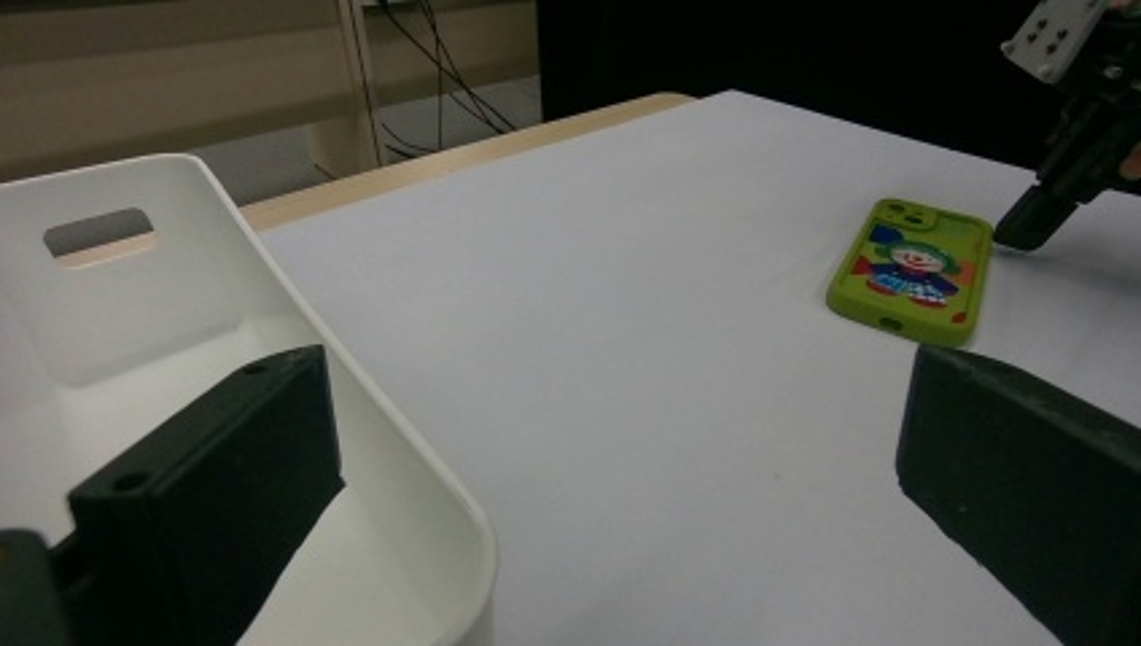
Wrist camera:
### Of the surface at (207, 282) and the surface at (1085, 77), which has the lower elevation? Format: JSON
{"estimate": "surface at (207, 282)"}

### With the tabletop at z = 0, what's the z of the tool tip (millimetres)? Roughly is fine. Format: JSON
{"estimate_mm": 121}

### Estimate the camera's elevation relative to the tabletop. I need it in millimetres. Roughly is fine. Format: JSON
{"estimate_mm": 195}

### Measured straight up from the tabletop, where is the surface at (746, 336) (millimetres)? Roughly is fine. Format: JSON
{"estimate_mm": 0}

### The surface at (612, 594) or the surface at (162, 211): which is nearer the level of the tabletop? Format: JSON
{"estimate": "surface at (612, 594)"}

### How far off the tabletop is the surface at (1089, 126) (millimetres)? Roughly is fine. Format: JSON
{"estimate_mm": 91}

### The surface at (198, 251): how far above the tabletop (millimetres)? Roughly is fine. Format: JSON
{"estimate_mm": 48}

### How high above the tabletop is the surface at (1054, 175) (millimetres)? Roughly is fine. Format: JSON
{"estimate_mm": 61}

